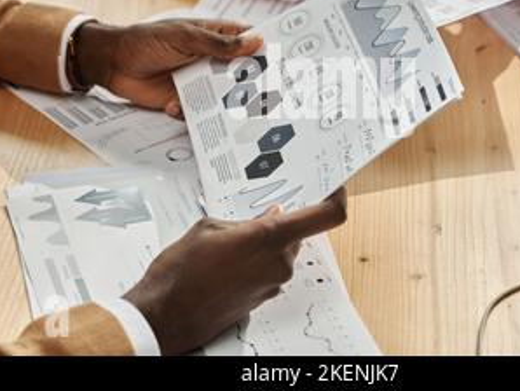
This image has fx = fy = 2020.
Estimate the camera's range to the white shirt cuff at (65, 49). approx. 2.15 metres
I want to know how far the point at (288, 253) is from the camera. approx. 1.84 metres
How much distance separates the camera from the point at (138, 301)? approx. 1.80 metres
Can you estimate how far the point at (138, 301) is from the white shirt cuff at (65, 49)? approx. 0.44 metres
